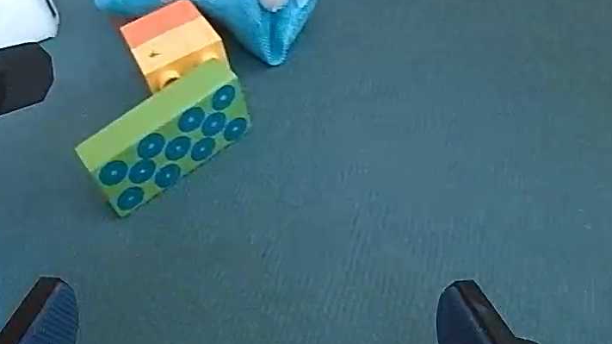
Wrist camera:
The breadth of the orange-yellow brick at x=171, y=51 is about 3.2 centimeters.
